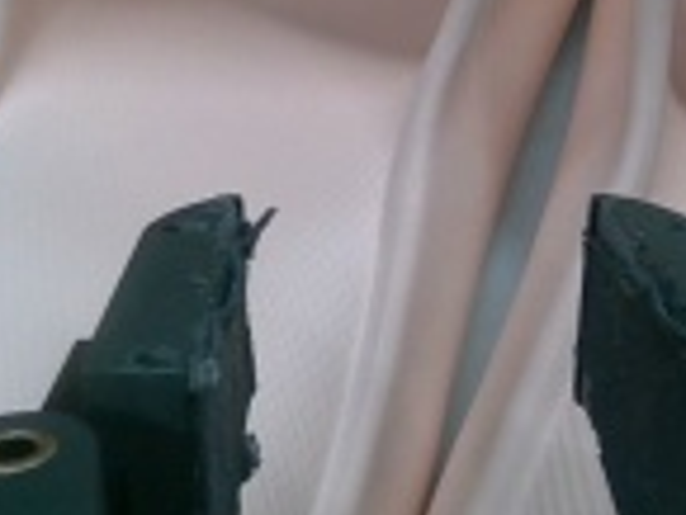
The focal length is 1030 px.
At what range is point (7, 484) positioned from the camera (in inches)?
2.63

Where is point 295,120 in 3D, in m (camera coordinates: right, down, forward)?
(-0.009, -0.027, 0.198)

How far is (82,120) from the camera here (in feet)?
0.660

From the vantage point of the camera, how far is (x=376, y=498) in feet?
0.477

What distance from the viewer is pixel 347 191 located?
0.186 meters

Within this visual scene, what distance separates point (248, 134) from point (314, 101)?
15mm

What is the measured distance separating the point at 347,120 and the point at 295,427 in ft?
0.209

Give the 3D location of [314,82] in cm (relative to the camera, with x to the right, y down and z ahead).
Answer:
(-0.6, -3.5, 20.2)

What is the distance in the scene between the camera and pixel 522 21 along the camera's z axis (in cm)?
17.9

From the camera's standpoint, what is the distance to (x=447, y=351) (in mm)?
163

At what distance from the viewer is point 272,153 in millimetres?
194

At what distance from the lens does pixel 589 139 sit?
0.586 feet

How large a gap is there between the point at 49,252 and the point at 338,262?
54 millimetres

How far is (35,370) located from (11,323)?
11mm

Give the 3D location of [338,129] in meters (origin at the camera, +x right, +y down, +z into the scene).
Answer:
(-0.001, -0.024, 0.195)

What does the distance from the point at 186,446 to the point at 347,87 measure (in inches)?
5.32

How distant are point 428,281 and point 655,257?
0.070 metres

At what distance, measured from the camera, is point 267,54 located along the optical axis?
0.678 feet
